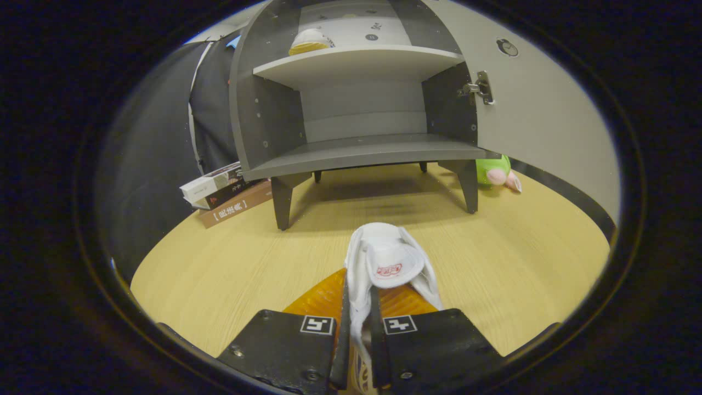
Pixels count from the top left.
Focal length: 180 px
**What depth does the camera see the spot at x=262, y=134 at?**
23.6 cm.

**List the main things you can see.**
I can see a grey cabinet with an open door, a white and orange item at the gripper, a similar white and yellow item on the shelf, some boxes, a green and pink object, and a light wooden surface.

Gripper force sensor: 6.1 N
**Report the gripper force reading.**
The gripper force sensor reads 6.1 N.

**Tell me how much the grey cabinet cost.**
I can't tell what the cabinet cost from a photo.

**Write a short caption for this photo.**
A black gripper holds a white and orange item in front of an open grey cabinet.

**Distance, the shoe cabinet at x=356, y=109 to the green plush toy at x=496, y=173?**
38.3 cm.

